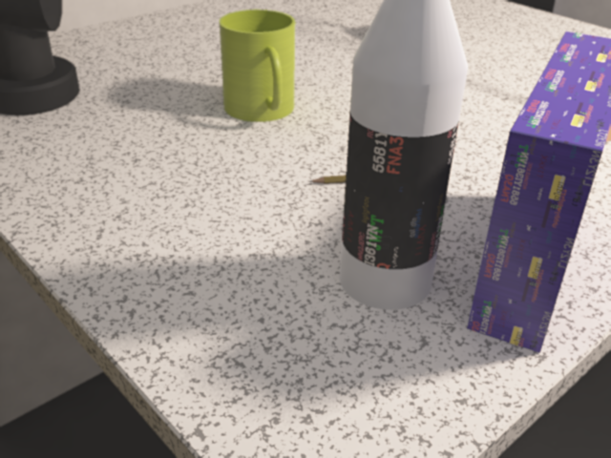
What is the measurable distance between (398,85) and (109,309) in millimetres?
276

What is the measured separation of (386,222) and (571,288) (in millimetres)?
183

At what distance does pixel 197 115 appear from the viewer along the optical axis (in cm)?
79.7

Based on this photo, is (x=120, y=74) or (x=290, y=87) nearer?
(x=290, y=87)

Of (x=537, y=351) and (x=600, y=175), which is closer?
(x=537, y=351)

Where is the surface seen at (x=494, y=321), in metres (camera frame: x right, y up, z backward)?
(0.138, -0.067, -0.487)

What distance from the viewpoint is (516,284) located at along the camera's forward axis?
18.18 inches

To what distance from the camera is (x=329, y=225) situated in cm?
61.3

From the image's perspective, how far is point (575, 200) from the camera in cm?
41.1

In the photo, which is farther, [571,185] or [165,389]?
[165,389]

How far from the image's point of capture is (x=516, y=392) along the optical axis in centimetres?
45.3

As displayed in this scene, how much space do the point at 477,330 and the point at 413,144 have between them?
156 millimetres

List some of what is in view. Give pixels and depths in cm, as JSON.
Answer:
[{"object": "box", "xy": [543, 193], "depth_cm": 41.8}, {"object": "mug", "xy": [258, 64], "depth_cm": 74.5}]

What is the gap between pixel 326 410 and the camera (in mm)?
437

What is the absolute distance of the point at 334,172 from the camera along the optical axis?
693 mm

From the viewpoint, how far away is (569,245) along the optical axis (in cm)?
42.9

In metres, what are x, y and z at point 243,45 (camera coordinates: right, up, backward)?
(-0.068, 0.203, -0.735)

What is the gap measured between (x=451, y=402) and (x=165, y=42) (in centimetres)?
75.0
